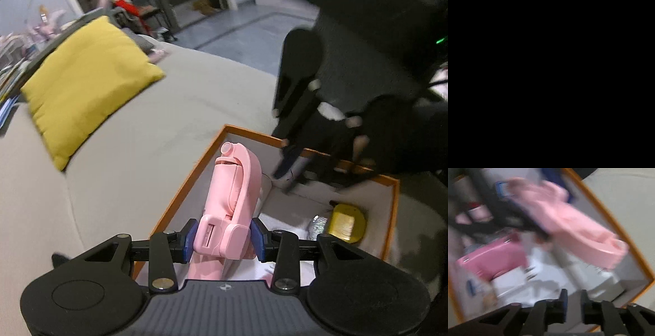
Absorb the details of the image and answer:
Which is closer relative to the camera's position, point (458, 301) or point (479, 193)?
point (479, 193)

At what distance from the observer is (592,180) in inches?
16.63

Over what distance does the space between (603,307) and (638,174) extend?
0.518m

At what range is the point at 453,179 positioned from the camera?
0.366 ft

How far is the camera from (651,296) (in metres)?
0.272

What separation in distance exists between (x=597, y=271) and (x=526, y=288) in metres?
0.136

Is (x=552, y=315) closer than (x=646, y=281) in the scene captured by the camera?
Yes

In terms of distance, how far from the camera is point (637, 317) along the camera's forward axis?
6.5 cm

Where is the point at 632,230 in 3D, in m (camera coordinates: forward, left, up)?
(0.340, -0.192, 0.053)

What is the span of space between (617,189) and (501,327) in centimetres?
45.8

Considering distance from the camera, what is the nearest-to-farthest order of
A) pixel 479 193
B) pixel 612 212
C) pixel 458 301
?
pixel 479 193
pixel 458 301
pixel 612 212

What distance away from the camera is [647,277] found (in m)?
0.206

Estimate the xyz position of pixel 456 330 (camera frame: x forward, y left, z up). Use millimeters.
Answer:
(58, 47, -36)

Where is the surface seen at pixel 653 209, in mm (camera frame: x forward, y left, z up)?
(368, -285, 126)

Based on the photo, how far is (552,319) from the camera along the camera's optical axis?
9.0cm

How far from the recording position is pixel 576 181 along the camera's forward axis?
10.18 inches

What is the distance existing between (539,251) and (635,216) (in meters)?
0.260

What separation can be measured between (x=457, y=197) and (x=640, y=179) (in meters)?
0.537

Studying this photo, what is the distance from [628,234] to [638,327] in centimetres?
32.0

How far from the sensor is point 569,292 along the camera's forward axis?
0.912 ft

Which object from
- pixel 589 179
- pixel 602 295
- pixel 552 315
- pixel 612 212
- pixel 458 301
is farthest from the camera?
pixel 589 179

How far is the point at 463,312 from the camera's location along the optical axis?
0.183m
